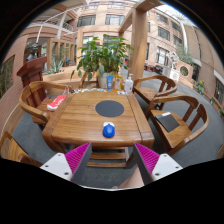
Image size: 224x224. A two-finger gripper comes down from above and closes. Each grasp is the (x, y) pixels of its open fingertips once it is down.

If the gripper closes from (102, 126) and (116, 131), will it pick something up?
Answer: Yes

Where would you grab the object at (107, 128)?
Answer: [[100, 131], [116, 129]]

